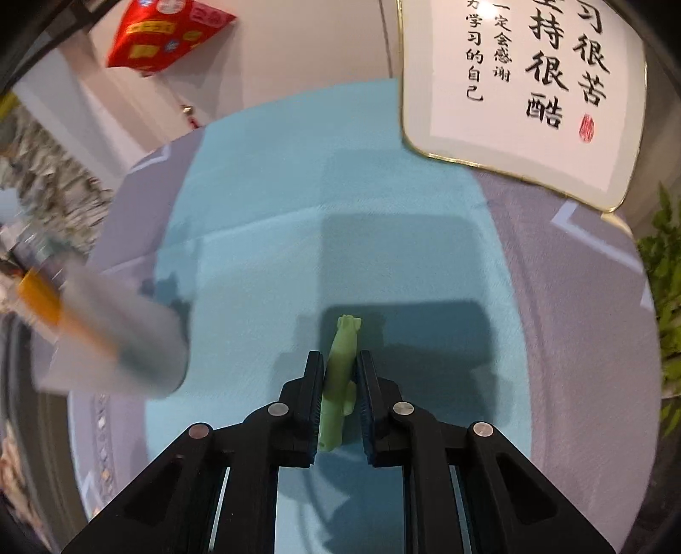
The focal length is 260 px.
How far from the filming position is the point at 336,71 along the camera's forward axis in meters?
0.354

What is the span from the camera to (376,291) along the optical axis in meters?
0.140

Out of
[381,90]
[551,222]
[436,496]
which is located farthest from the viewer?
[381,90]

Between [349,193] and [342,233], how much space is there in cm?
3.1

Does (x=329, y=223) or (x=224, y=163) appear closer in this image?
(x=329, y=223)

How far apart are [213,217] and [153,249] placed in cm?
7.2

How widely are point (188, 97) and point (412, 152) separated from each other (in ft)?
1.676

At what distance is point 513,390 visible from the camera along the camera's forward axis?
4.19 inches

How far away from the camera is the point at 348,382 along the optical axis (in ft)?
0.384

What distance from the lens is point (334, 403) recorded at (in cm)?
11.2

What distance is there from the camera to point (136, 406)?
146 mm

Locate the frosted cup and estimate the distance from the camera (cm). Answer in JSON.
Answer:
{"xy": [119, 341], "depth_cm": 9.8}

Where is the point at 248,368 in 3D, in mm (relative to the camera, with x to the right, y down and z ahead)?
(-51, 44, 140)

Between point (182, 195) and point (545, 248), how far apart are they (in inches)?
11.77

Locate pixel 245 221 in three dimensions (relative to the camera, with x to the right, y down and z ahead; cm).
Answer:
(-6.7, -5.0, 17.6)

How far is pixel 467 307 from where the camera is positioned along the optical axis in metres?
0.126

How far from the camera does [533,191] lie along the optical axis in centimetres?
13.7

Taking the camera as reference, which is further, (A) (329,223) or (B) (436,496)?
(A) (329,223)
